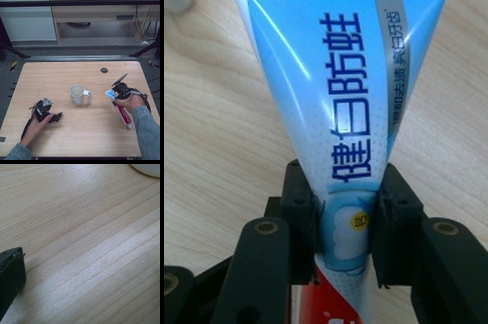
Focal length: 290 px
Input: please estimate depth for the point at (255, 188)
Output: 17.2 centimetres
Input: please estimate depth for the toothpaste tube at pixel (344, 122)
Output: 7.4 centimetres
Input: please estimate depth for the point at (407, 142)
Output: 17.4 centimetres
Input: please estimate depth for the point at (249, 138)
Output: 17.1 centimetres
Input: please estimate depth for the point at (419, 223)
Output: 7.6 centimetres
